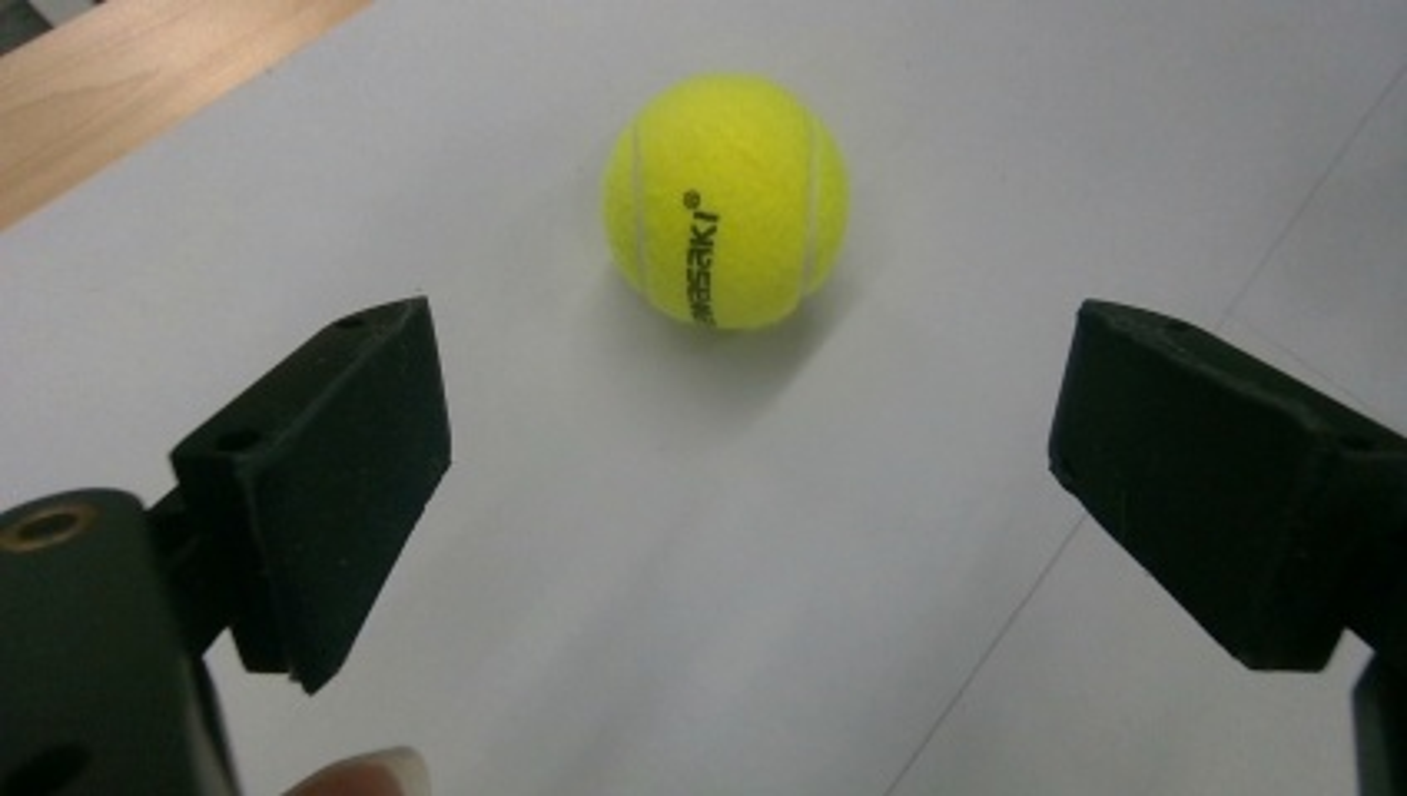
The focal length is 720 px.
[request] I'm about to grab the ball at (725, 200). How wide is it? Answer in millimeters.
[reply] ~61 millimeters
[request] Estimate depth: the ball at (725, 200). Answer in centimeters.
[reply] ~16.5 centimeters
